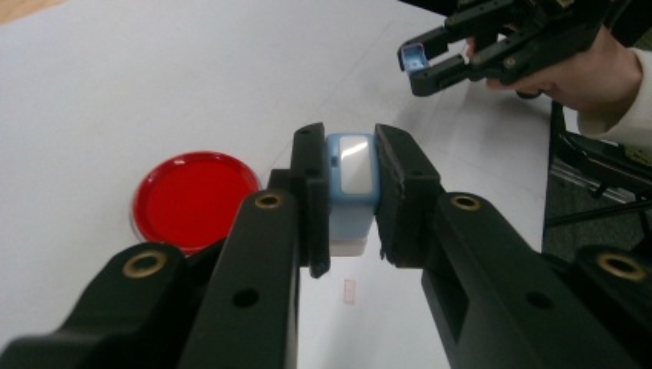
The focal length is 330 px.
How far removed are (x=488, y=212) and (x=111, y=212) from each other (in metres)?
0.217

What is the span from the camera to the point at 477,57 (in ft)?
0.779

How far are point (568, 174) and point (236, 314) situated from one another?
66.86 inches

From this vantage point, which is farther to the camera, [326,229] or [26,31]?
[26,31]

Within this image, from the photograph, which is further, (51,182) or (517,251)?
(51,182)

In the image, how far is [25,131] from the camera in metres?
0.239

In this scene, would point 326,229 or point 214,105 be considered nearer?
point 326,229

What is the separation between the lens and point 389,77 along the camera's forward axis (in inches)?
13.45

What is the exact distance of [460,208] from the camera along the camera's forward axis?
7.7 cm

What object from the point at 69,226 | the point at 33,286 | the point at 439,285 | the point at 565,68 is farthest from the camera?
the point at 565,68

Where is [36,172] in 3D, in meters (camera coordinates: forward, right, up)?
(0.219, -0.191, 0.007)

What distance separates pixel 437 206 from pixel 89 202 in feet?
0.724

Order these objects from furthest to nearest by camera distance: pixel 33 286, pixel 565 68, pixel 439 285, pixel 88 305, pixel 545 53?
pixel 565 68, pixel 545 53, pixel 33 286, pixel 439 285, pixel 88 305

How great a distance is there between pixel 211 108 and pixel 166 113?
1.38 inches

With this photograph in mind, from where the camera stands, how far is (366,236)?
0.116 m

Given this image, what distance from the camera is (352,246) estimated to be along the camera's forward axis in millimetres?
122

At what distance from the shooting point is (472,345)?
6.1cm

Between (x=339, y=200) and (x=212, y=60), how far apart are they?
0.280 metres

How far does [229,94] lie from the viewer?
295 millimetres

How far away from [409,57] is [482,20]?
6.2 centimetres

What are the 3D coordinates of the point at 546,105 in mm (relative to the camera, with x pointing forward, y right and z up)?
(349, 235, 83)

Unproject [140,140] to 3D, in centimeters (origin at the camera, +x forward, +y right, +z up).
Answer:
(24.8, -13.7, 3.2)

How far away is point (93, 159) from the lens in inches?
9.14
